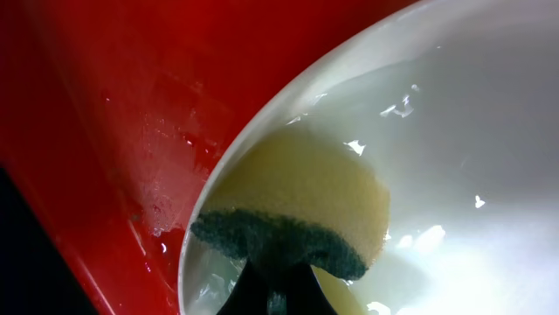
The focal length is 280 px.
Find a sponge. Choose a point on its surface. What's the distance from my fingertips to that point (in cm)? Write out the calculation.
Where the fingertips would meet: pixel (277, 258), depth ≈ 9.5 cm
Sponge: pixel (293, 211), depth ≈ 8.5 cm
Forward = object depth - fingertip depth = 8.5 - 9.5 = -1.0 cm
Right of the fingertips ≈ 0.5 cm
Down from the fingertips ≈ -1.8 cm
Distance = √(forward² + right² + down²) = √((-1.0)² + 0.5² + (-1.8)²) = 2.1 cm
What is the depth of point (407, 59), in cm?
7.1
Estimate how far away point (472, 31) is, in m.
0.066
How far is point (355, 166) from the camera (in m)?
0.086
